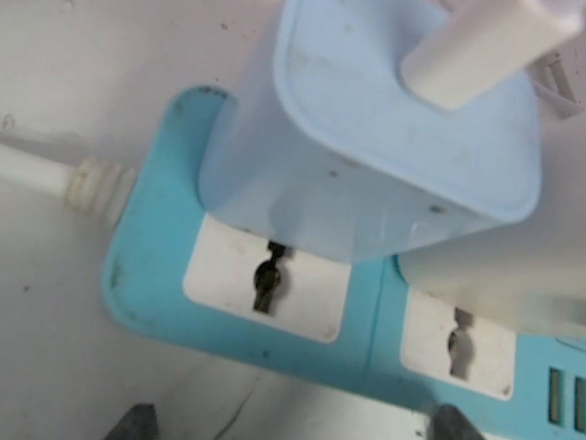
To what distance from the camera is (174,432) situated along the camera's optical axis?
0.105 meters

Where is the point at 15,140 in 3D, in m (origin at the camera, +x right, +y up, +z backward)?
(-0.065, 0.018, -0.102)

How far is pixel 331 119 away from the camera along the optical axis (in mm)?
58

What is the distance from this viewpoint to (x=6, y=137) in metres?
0.101

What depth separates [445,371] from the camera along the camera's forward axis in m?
0.106

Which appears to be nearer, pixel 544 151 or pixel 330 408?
pixel 544 151

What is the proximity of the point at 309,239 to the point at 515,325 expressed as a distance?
0.061m

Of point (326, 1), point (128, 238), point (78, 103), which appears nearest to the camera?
point (326, 1)

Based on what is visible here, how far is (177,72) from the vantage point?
0.120 m

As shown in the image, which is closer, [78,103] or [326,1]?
[326,1]

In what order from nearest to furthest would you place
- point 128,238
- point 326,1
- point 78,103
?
1. point 326,1
2. point 128,238
3. point 78,103

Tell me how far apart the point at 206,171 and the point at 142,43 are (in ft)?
0.170

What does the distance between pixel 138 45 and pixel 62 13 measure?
0.77 inches

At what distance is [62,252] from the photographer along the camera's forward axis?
102mm

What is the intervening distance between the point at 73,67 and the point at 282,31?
0.075 metres

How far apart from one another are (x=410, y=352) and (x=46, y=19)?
0.120m

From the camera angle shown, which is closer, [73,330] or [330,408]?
[73,330]

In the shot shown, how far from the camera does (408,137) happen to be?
0.205 ft

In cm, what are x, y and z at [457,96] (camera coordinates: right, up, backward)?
(2.5, 1.8, -6.4)

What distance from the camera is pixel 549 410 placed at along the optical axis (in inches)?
4.63

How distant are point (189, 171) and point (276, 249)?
0.081ft

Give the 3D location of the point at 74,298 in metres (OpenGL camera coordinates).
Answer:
(-0.050, -0.016, -0.101)

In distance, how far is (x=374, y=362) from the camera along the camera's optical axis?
0.326 feet
